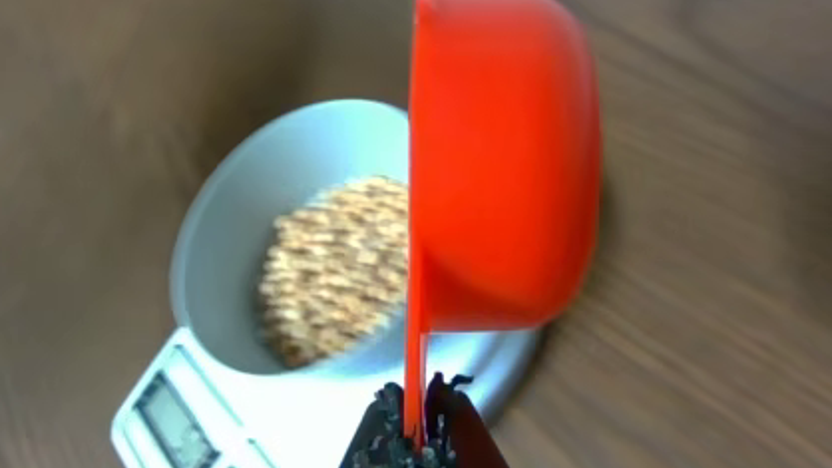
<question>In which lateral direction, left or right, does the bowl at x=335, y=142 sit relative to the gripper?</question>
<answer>For the bowl at x=335, y=142, it's left.</answer>
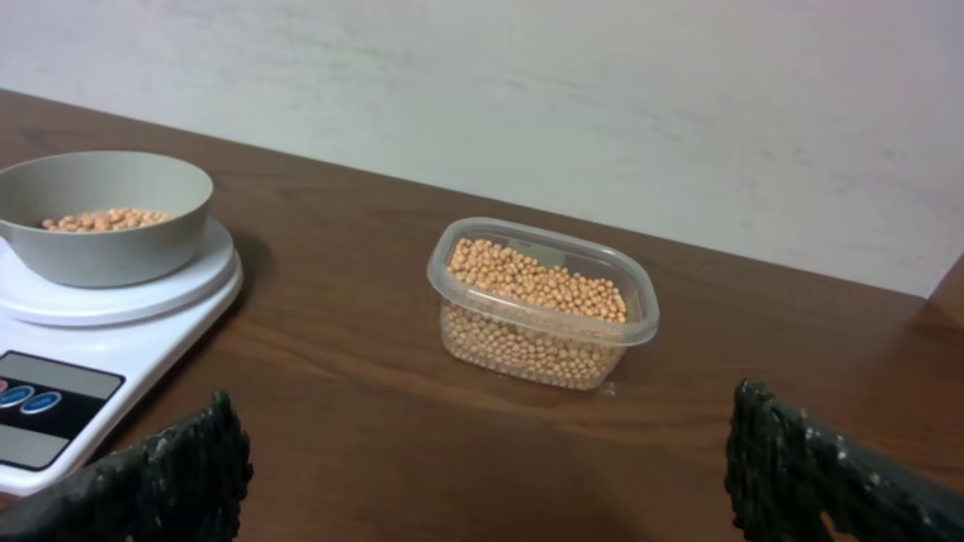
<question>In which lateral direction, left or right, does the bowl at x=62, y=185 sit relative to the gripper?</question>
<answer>For the bowl at x=62, y=185, it's left.</answer>
